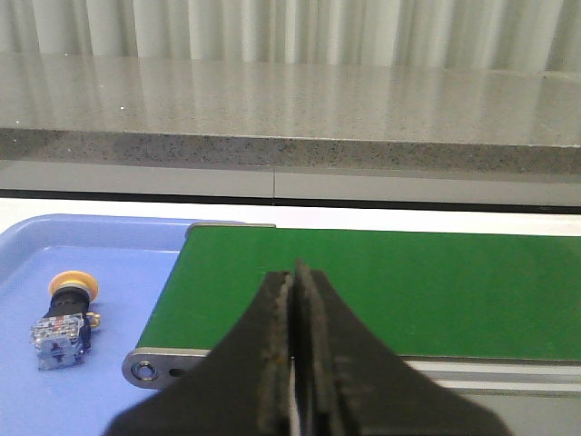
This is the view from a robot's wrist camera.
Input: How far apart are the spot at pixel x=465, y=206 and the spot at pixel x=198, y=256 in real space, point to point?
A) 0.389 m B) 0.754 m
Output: A
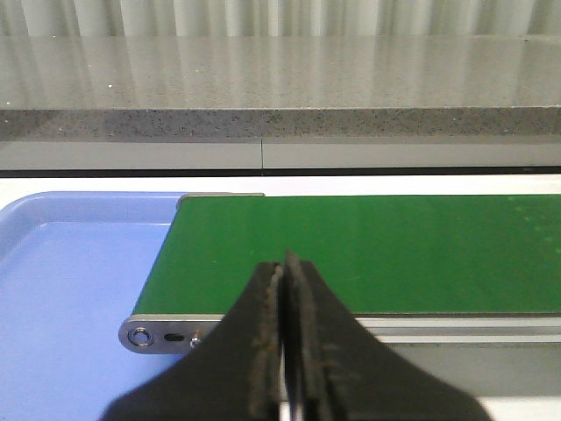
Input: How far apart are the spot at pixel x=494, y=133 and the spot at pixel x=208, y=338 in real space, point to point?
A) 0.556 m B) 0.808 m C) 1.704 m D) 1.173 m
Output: A
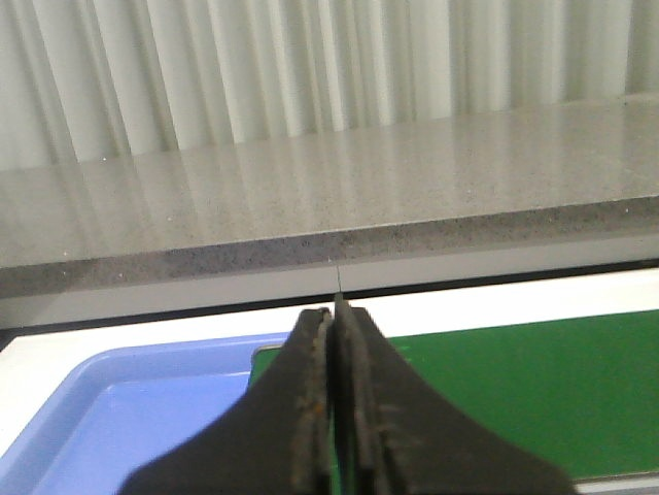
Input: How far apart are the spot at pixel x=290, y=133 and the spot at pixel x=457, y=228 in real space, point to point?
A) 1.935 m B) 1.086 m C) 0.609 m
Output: C
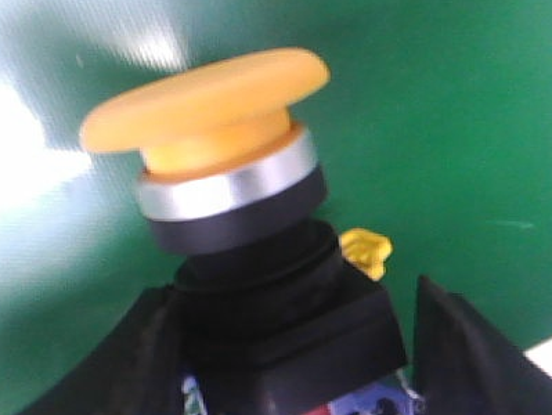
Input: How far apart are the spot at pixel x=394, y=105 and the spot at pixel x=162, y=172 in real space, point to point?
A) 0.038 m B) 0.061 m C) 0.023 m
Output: B
